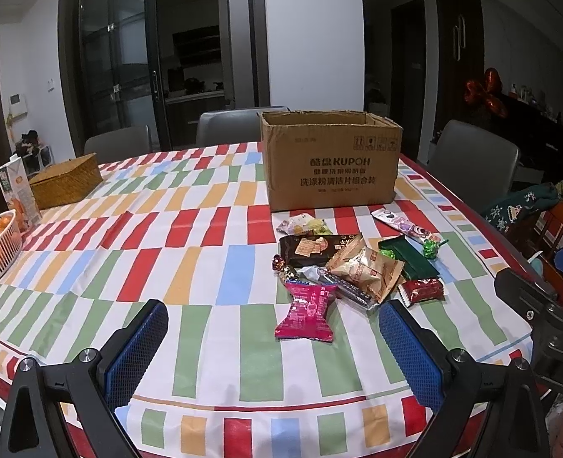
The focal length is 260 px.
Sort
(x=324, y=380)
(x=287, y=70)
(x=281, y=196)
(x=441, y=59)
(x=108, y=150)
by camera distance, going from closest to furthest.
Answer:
(x=324, y=380)
(x=281, y=196)
(x=108, y=150)
(x=287, y=70)
(x=441, y=59)

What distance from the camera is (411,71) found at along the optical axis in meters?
2.436

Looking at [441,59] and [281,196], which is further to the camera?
[441,59]

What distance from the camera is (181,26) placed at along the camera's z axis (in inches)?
100.68

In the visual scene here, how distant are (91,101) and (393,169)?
2107mm

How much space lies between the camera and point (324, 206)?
0.446 meters

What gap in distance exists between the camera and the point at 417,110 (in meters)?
2.518

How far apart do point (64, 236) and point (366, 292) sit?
22.64 inches

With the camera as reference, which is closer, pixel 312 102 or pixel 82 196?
pixel 82 196

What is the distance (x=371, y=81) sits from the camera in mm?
3215

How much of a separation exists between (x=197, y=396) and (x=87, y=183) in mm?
680

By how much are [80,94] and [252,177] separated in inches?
75.06

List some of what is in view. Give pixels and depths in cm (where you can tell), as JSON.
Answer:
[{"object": "pink packet", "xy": [306, 312], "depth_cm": 23.6}, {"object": "open cardboard box", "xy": [330, 165], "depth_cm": 40.0}, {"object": "juice carton", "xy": [18, 195]}, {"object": "tan bag", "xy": [366, 268], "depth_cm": 27.4}, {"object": "wicker box", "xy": [66, 184], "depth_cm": 50.7}]

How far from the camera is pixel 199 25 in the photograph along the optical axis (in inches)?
101.50

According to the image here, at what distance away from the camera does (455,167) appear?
78.2 centimetres

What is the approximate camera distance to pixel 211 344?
9.19 inches

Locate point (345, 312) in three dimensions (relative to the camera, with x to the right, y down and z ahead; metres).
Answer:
(0.070, 0.091, 0.263)

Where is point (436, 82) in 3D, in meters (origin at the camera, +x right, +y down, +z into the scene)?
(1.606, -1.487, 1.953)
